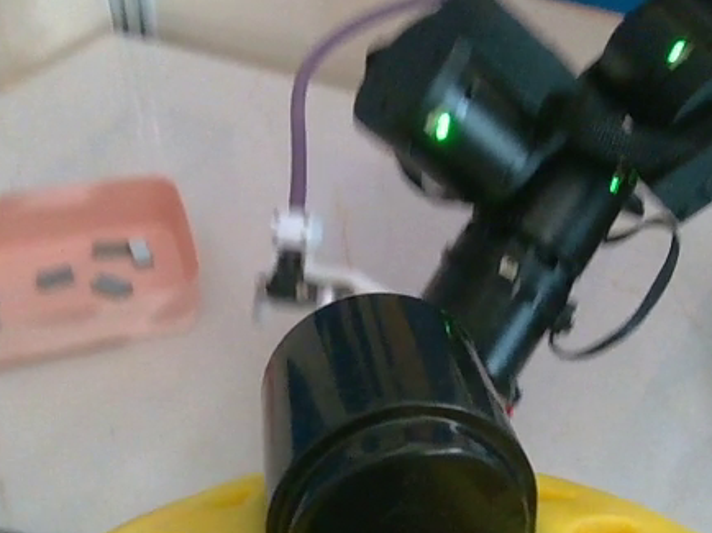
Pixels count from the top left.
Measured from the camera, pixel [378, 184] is 58.9 cm away.
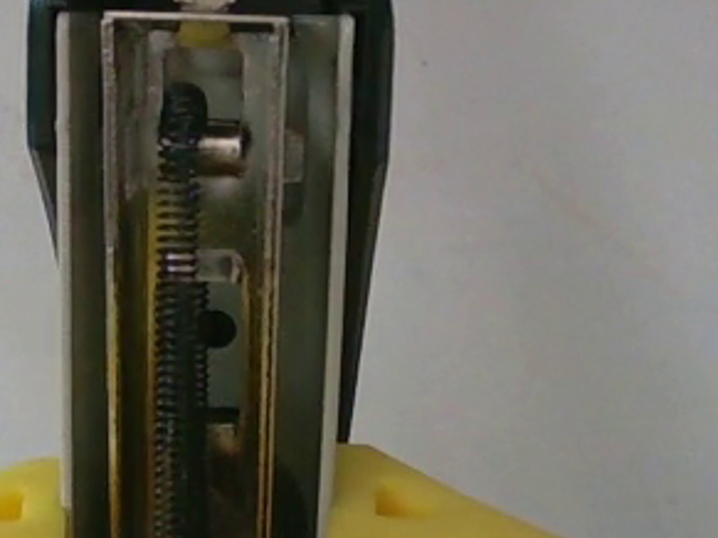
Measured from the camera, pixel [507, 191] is 22.2 cm away.
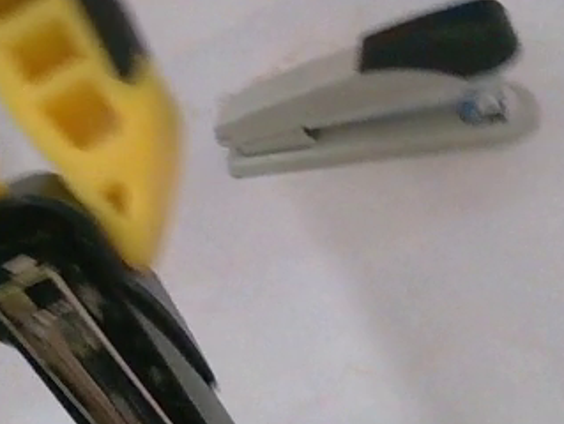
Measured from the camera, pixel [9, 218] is 11.7 cm away.
